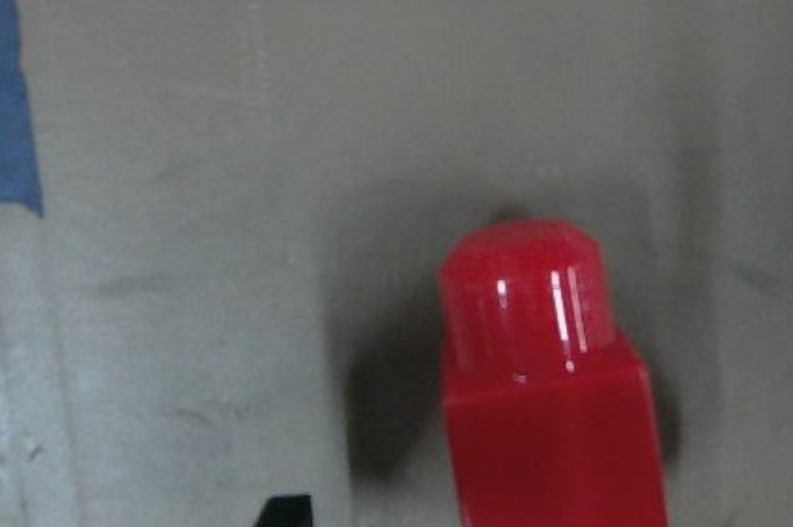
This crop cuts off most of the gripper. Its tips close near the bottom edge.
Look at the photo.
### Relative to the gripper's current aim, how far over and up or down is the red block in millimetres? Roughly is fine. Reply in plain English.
Lining up the fingers on the red block means moving them 3 millimetres to the left and 30 millimetres up.

